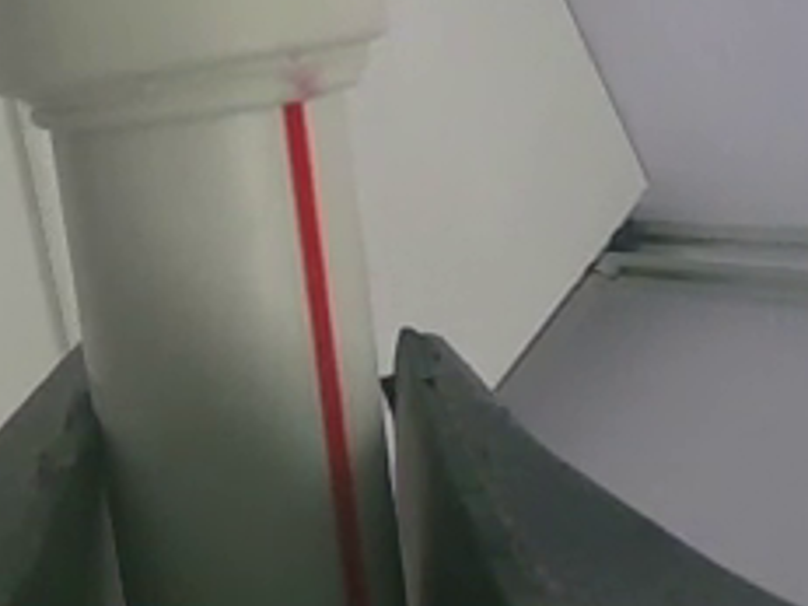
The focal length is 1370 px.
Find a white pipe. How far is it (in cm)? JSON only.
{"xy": [215, 225], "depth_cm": 11.5}
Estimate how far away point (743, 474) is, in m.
0.665
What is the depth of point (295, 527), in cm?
11.8
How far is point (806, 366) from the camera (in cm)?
70.4
